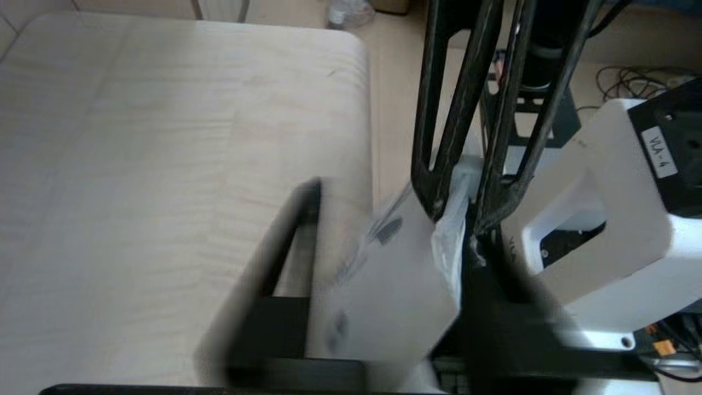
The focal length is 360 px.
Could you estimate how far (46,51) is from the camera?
1.158ft

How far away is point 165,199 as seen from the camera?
291mm

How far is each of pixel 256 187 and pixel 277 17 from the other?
1528 millimetres

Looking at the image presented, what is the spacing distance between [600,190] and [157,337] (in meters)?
0.367

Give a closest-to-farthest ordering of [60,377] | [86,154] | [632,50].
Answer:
[60,377] → [86,154] → [632,50]

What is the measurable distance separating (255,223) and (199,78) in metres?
0.173

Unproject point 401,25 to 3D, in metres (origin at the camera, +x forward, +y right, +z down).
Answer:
(1.559, 0.212, -0.763)

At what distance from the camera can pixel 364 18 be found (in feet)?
5.038

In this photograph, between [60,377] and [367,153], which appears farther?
[367,153]

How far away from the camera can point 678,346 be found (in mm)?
420

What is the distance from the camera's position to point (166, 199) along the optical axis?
11.45 inches

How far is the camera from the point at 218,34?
1.261ft

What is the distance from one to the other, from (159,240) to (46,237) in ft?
0.279

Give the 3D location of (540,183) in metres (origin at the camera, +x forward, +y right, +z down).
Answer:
(0.408, 0.217, -0.018)

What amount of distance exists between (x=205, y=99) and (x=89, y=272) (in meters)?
0.180

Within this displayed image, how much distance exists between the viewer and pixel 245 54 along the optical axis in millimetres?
374

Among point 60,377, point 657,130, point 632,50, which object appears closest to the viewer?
point 60,377

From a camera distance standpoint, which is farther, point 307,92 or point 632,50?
point 632,50

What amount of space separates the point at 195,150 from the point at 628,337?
536 millimetres

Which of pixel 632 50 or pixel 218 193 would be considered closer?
pixel 218 193

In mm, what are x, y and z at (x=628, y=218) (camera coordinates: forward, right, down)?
(269, 211, 15)

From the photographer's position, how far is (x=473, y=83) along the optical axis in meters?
0.084

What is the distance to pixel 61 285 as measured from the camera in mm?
252
